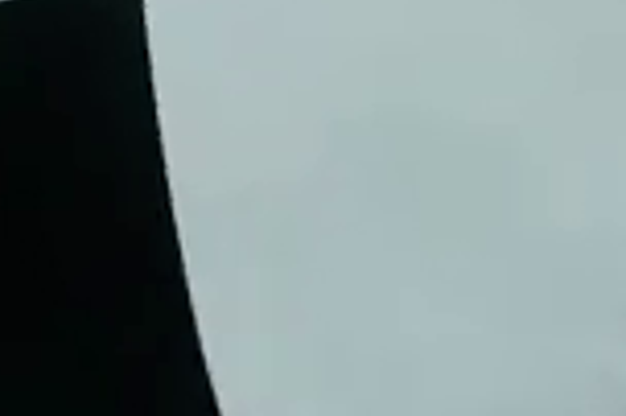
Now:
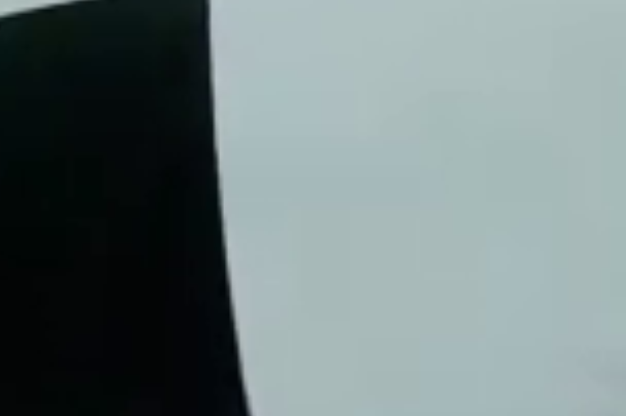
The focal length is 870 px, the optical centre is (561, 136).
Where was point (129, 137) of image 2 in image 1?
[81, 159]
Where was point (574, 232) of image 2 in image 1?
[539, 256]
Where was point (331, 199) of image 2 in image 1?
[294, 226]
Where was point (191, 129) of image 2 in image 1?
[143, 148]
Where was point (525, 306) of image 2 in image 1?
[498, 340]
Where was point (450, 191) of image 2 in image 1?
[413, 213]
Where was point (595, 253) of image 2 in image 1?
[561, 278]
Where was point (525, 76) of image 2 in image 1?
[475, 76]
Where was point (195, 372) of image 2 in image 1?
out of view
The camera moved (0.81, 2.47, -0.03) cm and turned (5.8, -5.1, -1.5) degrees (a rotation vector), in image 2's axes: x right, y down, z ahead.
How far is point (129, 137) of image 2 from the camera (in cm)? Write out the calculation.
Match in image 1: (81, 159)
Lens distortion: too large to triangulate
Estimated depth: about 22.4 cm
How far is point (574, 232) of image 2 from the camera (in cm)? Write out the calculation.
Match in image 1: (539, 256)
Lens distortion: small
Without the rotation = (539, 256) rotated by (-5.8, 5.1, 1.5) degrees = (613, 348)
Parallax in y = 348 - 232 = 116 px
Pixels from centre = 348 - 136 = 212 px
Depth = (focal length * move down - pixels from centre * move ahead) / parallax = (870 * 2.47 - 212 * (-0.03)) / 116 = (2148.9 - (-6.36)) / 116 = 2155.26 / 116 = 18.6 cm
